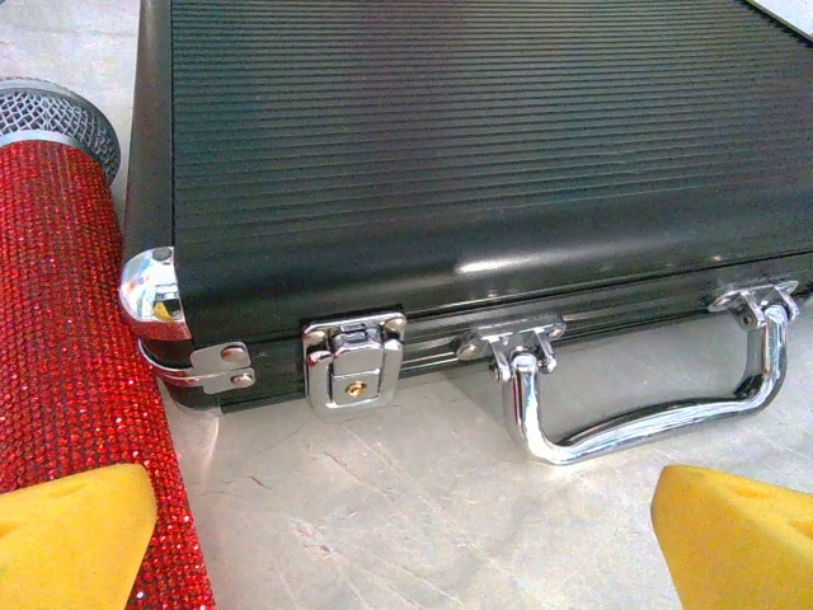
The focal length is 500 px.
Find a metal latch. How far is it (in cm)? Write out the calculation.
Pixel: (353, 355)
Endpoints: (303, 365), (401, 358)
Size in pixels = sqrt((401 - 303)^2 + (365 - 358)^2) = 98 px
True size ≈ 2.6 cm
Depth = focal length * true size / size in pixels = 500 * 2.6 / 98 = 13.3 cm
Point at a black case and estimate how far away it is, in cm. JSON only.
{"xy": [461, 165], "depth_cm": 14.0}
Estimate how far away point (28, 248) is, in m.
0.142
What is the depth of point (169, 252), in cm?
11.0
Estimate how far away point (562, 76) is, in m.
0.180
